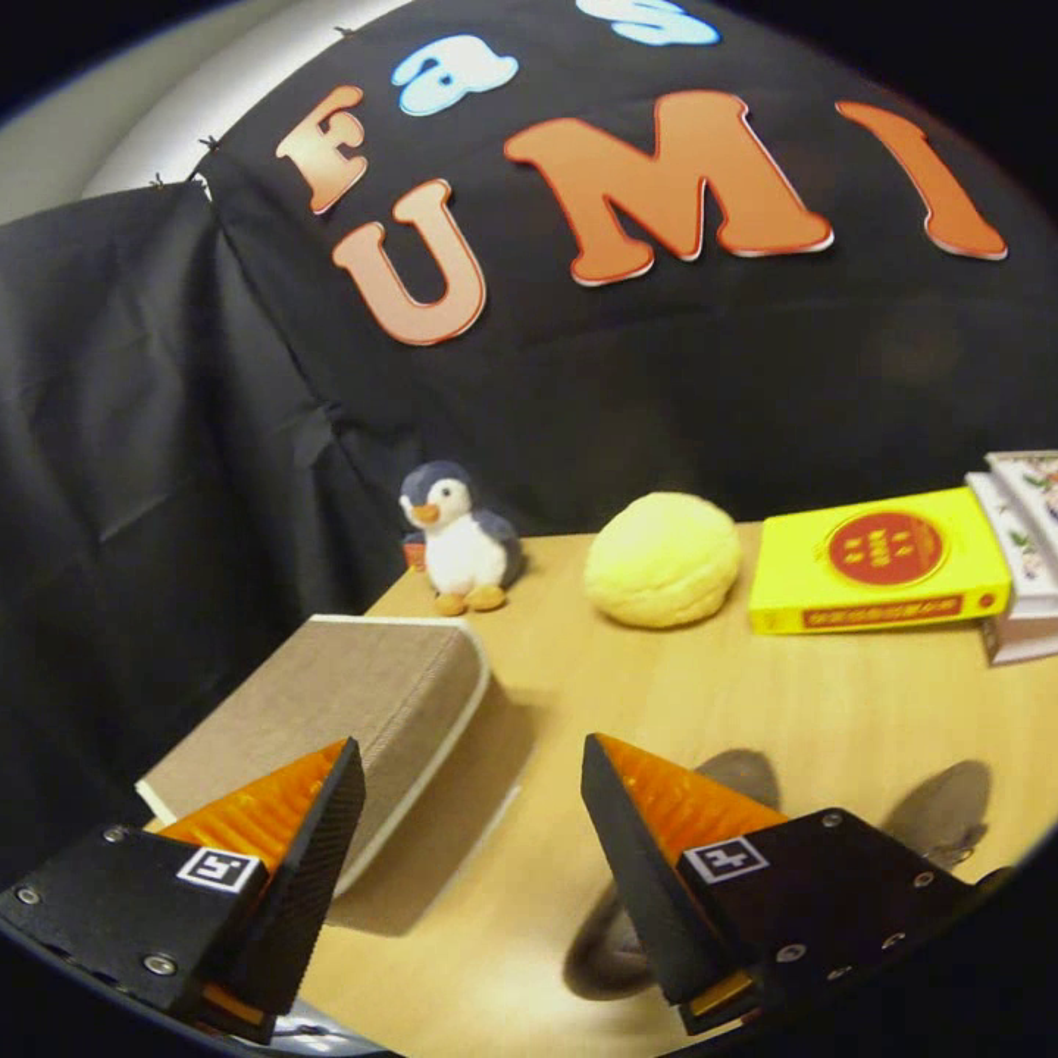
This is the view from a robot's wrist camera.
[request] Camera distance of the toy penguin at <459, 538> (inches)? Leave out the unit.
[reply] 25.4
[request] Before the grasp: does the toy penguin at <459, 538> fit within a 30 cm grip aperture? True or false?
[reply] true
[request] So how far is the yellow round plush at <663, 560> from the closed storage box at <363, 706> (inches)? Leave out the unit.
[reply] 12.5
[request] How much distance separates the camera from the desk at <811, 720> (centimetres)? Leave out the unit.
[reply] 30.7
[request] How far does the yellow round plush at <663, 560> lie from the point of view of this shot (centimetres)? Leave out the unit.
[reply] 45.2
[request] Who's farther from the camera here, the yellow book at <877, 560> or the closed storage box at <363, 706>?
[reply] yellow book
